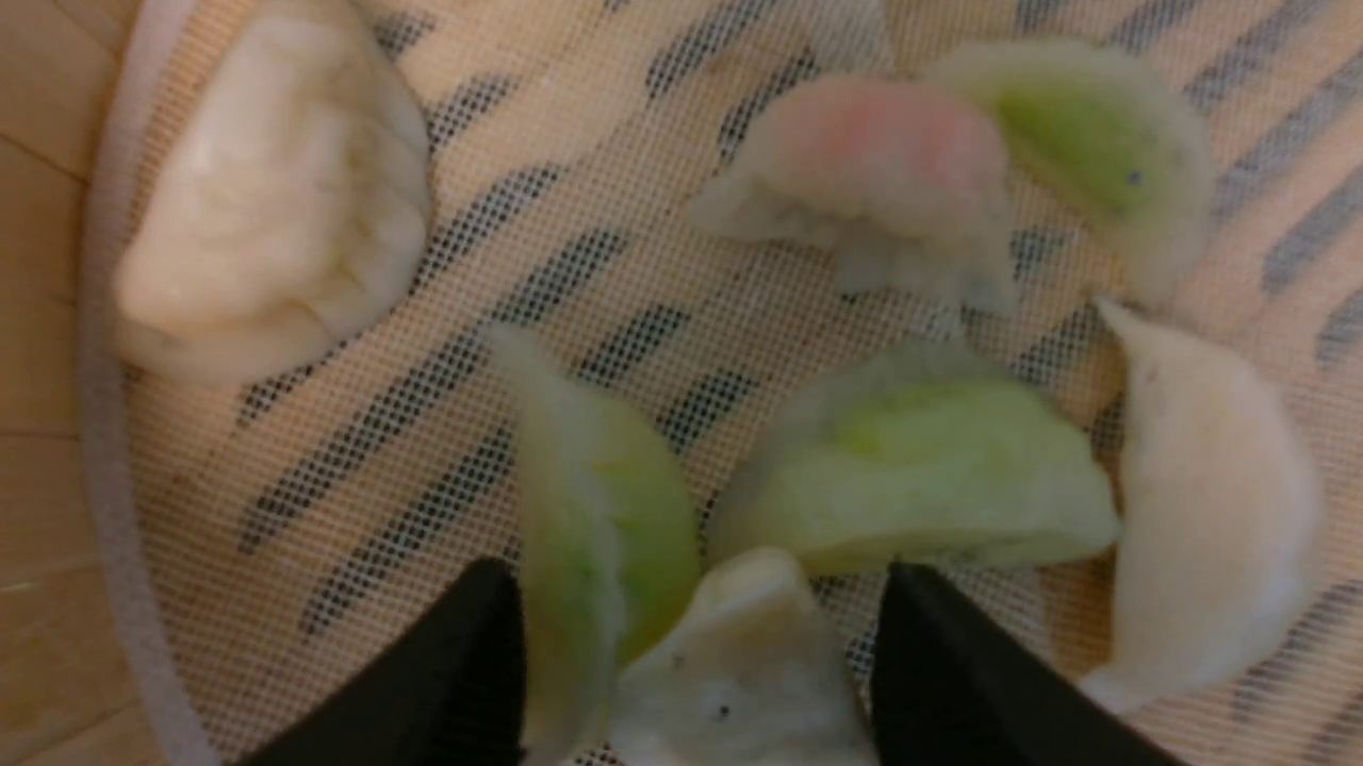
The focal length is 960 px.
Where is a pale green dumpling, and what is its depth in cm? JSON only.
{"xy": [920, 464], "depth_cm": 12.2}
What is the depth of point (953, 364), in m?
0.132
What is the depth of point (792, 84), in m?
0.141
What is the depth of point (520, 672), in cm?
11.3
